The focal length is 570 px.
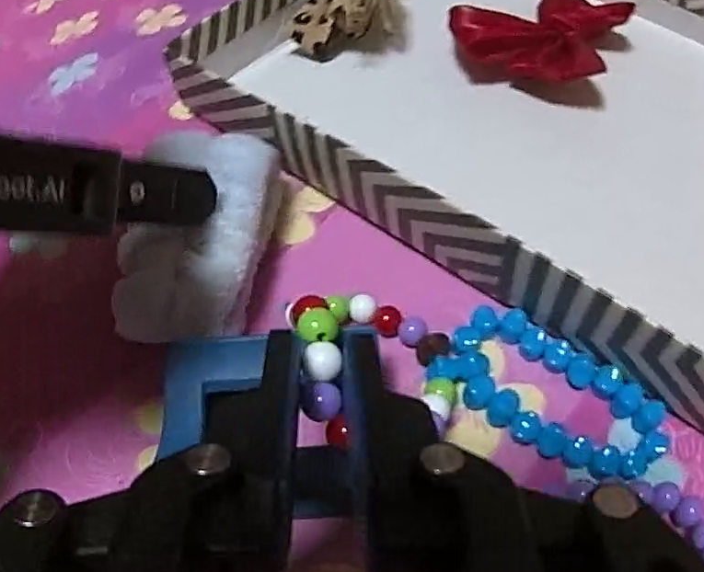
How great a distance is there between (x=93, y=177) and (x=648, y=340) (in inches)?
5.70

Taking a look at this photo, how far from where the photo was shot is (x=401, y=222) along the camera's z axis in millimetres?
193

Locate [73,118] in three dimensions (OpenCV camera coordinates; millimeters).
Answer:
(-154, -90, 274)

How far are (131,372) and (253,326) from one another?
47 millimetres

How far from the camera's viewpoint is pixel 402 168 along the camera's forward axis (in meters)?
0.228

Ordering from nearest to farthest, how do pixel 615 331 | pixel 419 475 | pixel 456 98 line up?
pixel 419 475 < pixel 615 331 < pixel 456 98

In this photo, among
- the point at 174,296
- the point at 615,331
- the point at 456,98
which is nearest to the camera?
the point at 615,331

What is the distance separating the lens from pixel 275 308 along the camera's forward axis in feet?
0.649

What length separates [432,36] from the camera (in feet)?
0.915

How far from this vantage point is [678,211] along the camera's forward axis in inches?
7.92

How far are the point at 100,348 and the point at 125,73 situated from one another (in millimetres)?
185

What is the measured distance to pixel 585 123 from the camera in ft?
0.764

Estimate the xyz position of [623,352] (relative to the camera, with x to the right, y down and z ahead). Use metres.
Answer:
(0.081, 0.022, 0.154)

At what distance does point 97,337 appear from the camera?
195mm

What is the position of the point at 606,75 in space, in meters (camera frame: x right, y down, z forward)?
(0.131, -0.101, 0.250)

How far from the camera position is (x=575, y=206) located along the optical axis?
0.209 metres

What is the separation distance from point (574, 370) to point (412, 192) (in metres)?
0.076

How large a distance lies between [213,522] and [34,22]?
43.9 cm

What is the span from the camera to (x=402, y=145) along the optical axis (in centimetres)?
23.4

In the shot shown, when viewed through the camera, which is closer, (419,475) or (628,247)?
(419,475)

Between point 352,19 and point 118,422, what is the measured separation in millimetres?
207

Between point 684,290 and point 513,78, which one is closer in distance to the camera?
point 684,290

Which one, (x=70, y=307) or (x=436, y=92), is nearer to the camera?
(x=70, y=307)
